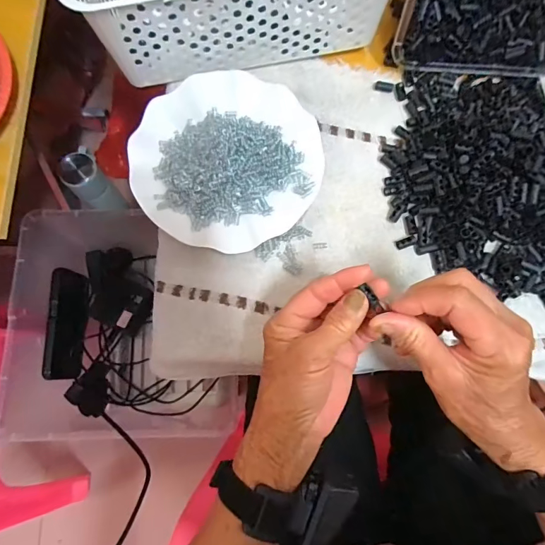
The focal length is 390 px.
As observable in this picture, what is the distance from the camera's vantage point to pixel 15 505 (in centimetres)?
60.3

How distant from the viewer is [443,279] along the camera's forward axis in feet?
0.910

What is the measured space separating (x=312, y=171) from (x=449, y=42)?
198 millimetres

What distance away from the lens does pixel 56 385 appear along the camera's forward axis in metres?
0.569

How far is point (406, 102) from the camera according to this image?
1.376 feet

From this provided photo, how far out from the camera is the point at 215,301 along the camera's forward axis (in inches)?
14.57

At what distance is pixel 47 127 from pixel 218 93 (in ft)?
1.593

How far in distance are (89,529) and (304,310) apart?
0.857 m

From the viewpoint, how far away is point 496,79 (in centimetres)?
42.7

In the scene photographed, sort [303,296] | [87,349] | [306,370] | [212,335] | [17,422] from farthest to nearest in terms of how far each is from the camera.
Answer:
[87,349] → [17,422] → [212,335] → [303,296] → [306,370]

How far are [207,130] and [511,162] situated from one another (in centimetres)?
28.6

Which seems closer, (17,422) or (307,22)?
(307,22)

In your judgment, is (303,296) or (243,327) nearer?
(303,296)

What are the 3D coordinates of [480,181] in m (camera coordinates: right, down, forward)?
(0.191, -0.084, 0.361)

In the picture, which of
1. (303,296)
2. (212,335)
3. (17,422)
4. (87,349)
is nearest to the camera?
(303,296)

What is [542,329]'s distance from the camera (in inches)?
14.49

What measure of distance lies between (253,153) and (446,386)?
0.265m

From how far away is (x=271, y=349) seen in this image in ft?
0.960

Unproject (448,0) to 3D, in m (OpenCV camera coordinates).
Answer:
(0.173, -0.267, 0.386)

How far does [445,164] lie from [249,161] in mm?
187

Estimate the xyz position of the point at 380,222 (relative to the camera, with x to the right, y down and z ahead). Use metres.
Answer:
(0.107, -0.050, 0.392)

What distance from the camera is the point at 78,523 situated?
0.821 m

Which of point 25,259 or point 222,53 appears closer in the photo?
point 222,53
